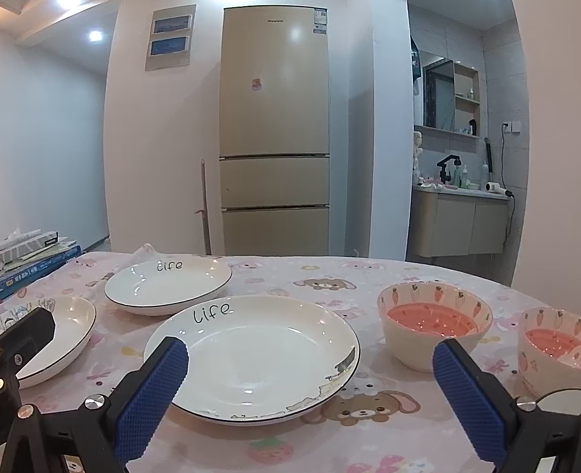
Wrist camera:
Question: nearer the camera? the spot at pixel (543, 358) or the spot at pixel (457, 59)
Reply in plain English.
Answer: The spot at pixel (543, 358) is the nearer one.

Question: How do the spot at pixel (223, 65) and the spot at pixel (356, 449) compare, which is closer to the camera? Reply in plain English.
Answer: Looks like the spot at pixel (356, 449).

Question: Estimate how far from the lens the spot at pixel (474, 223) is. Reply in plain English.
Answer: That's 1.59 metres.

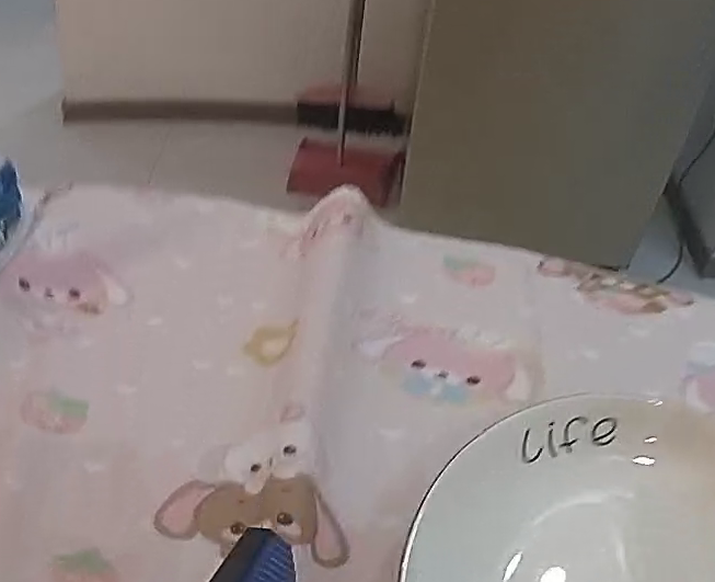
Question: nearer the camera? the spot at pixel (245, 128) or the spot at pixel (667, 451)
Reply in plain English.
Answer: The spot at pixel (667, 451) is the nearer one.

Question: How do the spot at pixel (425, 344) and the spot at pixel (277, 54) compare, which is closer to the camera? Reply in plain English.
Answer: Looks like the spot at pixel (425, 344).

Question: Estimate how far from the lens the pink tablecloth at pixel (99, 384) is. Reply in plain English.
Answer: That's 0.30 metres.

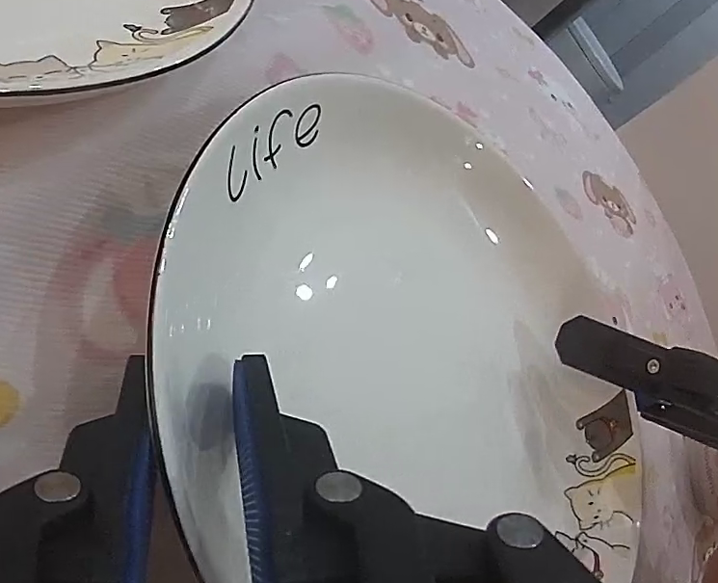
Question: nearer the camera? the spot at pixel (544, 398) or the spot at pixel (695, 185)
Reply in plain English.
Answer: The spot at pixel (544, 398) is the nearer one.

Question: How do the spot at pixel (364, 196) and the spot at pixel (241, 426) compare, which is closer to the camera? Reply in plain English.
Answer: Looks like the spot at pixel (241, 426).

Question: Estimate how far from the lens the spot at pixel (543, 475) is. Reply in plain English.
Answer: That's 0.21 metres.

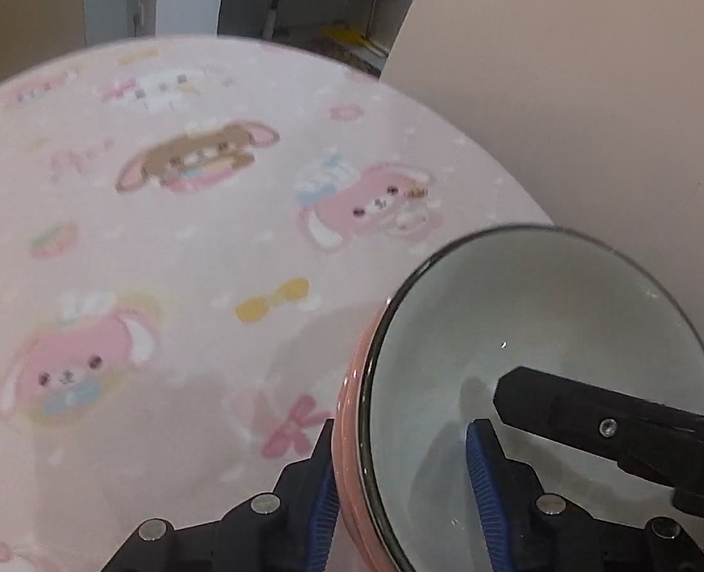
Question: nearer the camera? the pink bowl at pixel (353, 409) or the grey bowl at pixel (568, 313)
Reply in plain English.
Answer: The pink bowl is the nearer one.

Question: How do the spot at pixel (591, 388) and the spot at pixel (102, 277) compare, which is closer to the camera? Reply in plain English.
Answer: Looks like the spot at pixel (591, 388).

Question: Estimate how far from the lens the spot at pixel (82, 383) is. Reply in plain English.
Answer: That's 0.13 metres.

